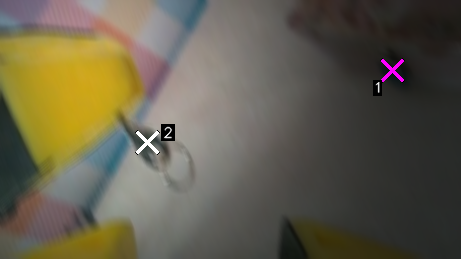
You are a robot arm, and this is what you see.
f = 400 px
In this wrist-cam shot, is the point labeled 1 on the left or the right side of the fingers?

right

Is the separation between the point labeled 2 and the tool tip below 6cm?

yes

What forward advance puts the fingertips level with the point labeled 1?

approx. 27.1cm

